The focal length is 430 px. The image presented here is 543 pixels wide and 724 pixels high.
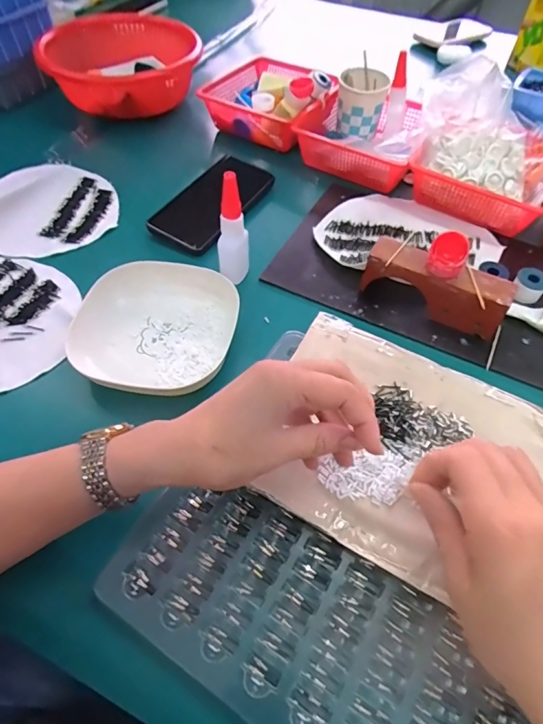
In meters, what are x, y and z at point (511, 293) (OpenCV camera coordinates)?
(0.214, -0.061, 0.384)

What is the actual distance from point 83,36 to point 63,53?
0.07m

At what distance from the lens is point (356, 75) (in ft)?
1.86

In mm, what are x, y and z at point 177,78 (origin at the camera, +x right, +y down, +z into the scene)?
(-135, -408, 619)

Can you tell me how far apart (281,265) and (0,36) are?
1.565 feet

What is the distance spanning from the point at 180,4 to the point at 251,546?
119.8 centimetres

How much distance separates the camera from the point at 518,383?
0.39m

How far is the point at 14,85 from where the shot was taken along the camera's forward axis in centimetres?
61.6

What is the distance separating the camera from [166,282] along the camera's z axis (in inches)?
16.33

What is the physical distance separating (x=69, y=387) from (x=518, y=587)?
37.8 cm

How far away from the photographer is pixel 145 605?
27.3 centimetres

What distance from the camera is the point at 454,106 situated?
50.1 centimetres

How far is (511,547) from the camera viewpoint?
0.703 ft

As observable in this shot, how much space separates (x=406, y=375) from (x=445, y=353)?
65 millimetres

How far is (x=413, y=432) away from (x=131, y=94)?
0.56 metres

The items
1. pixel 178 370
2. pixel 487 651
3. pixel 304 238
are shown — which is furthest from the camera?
pixel 304 238

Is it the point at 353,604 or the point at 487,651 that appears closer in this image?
the point at 487,651

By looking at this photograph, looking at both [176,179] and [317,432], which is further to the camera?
[176,179]

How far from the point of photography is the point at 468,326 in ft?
1.34

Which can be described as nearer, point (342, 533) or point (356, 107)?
point (342, 533)

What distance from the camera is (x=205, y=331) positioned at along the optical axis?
15.99 inches

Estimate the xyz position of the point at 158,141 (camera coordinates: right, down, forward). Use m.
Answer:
(-0.179, -0.348, 0.679)

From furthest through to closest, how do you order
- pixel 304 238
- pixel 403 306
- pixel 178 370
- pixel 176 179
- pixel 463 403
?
pixel 176 179 → pixel 304 238 → pixel 403 306 → pixel 178 370 → pixel 463 403
